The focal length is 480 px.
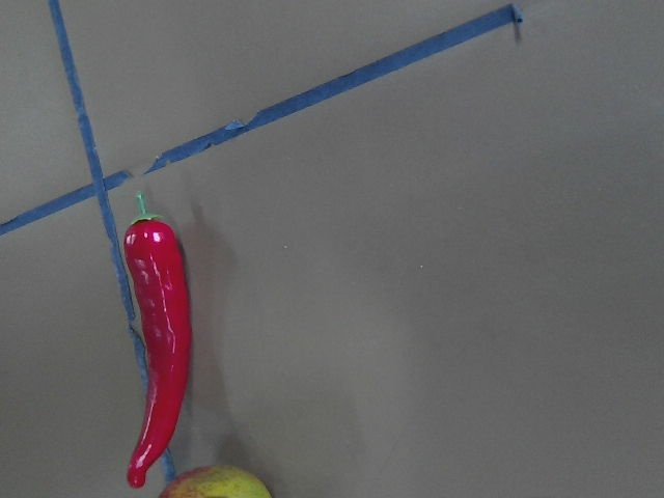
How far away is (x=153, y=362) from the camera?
0.327 metres

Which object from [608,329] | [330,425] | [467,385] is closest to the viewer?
[608,329]

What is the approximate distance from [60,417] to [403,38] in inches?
15.02

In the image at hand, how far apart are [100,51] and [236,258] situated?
0.194 meters

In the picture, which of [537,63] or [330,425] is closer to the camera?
[537,63]

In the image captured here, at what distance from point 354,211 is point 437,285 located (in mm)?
69

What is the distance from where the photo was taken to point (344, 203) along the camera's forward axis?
12.00 inches

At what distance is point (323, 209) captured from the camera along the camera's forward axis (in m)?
0.309

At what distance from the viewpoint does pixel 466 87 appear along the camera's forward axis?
0.919 ft

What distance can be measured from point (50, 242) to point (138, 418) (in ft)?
0.513

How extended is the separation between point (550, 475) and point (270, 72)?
11.78 inches

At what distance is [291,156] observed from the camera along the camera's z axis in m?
0.315

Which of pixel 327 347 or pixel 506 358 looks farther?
pixel 327 347

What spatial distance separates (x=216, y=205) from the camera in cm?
33.4

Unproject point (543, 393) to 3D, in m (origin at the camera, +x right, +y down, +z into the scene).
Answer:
(0.118, 0.082, 0.270)

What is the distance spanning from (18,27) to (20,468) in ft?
1.197

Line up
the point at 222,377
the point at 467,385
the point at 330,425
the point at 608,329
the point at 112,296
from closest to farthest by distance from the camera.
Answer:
the point at 608,329 → the point at 467,385 → the point at 330,425 → the point at 222,377 → the point at 112,296

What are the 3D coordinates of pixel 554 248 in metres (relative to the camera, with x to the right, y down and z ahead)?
(0.123, 0.001, 0.267)

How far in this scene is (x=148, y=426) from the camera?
0.318 m

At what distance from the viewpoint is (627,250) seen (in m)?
0.256

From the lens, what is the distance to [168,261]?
31.8cm

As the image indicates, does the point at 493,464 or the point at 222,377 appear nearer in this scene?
the point at 493,464

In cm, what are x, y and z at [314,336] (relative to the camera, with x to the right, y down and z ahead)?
(-1.2, 5.8, 31.3)
